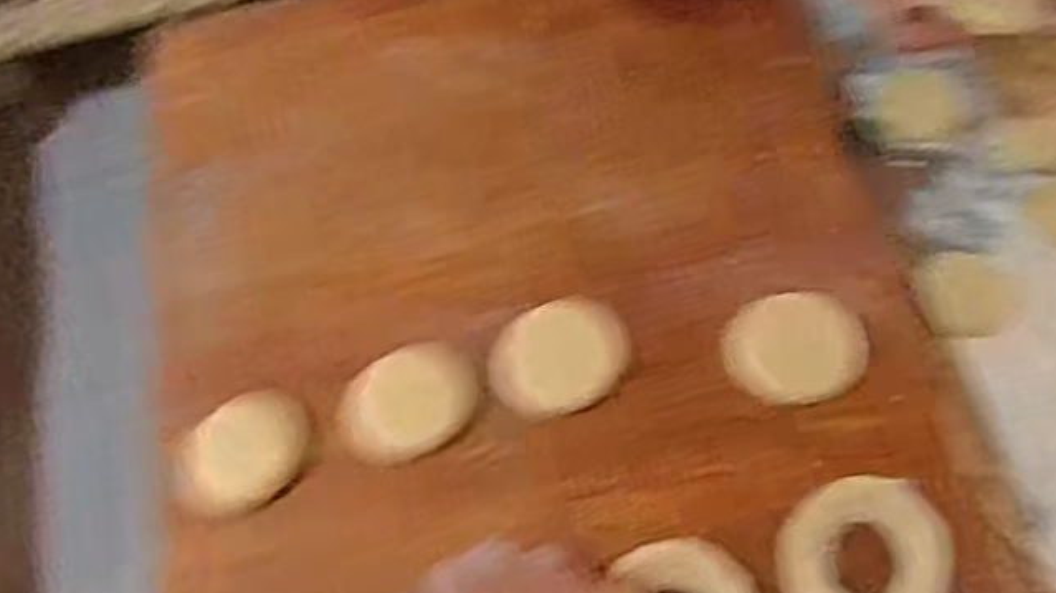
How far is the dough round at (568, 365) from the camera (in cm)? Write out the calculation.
Endpoints: (487, 360), (630, 360)
True span ≈ 8.1 cm
Apparent span = 630 - 487 = 143 px
Focal length ≈ 1030 px
Distance from the camera = focal length · true span / apparent span = 1030 · 8.1 / 143 = 58.3 cm
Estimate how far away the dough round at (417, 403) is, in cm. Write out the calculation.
Endpoints: (339, 402), (478, 402)
True span ≈ 7.7 cm
Apparent span = 478 - 339 = 139 px
Distance from the camera = focal length · true span / apparent span = 1030 · 7.7 / 139 = 57.1 cm
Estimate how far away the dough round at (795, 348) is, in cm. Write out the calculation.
Endpoints: (720, 348), (869, 348)
True span ≈ 8.3 cm
Apparent span = 869 - 720 = 149 px
Distance from the camera = focal length · true span / apparent span = 1030 · 8.3 / 149 = 57.4 cm
